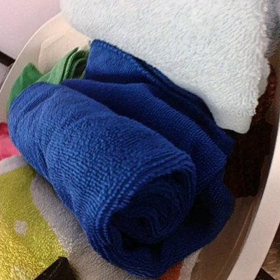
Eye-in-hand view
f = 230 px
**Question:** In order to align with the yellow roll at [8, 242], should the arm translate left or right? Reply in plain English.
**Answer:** The answer is left.

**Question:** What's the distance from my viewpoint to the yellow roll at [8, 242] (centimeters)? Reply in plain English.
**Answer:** Close to 9.0cm.

